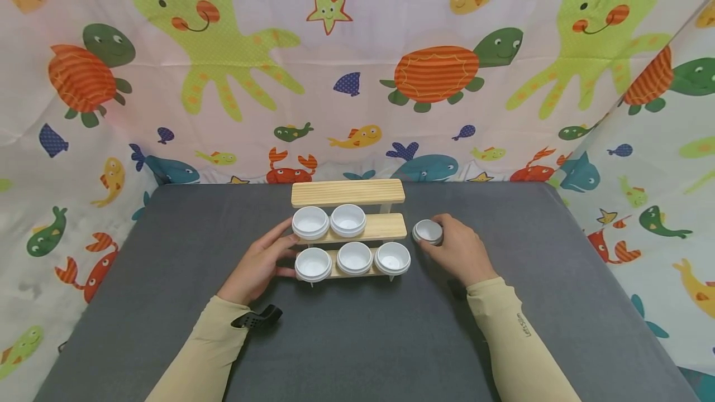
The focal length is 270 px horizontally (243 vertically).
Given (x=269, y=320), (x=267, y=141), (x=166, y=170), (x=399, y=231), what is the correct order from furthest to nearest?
(x=166, y=170), (x=267, y=141), (x=399, y=231), (x=269, y=320)

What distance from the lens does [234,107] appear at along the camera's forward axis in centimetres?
51.5

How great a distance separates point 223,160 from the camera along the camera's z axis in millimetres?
628

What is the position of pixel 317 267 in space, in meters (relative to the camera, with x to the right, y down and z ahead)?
(-0.068, 0.133, 0.486)

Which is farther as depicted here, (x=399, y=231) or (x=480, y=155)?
(x=480, y=155)

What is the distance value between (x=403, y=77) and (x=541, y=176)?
0.491 m

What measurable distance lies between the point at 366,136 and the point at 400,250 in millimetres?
276

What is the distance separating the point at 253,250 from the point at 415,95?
426 mm

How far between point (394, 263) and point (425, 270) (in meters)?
0.098

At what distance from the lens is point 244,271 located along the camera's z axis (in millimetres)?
422

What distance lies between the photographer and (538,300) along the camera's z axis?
50.6 centimetres

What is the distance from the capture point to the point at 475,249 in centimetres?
45.2

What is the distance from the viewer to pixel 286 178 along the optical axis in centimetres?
68.4

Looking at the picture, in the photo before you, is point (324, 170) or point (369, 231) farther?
point (324, 170)

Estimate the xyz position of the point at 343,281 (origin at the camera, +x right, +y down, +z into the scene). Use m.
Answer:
(-0.024, 0.173, 0.524)

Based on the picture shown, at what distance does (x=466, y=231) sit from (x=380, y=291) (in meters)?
0.200

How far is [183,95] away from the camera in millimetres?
498

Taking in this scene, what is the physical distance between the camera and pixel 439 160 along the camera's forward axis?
654 mm

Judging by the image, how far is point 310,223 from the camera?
0.479 metres

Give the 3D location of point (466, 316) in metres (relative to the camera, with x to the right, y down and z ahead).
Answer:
(0.195, 0.226, 0.479)

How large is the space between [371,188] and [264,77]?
283 mm

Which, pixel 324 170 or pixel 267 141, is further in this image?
pixel 324 170

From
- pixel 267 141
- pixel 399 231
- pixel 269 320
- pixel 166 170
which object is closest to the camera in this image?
pixel 269 320
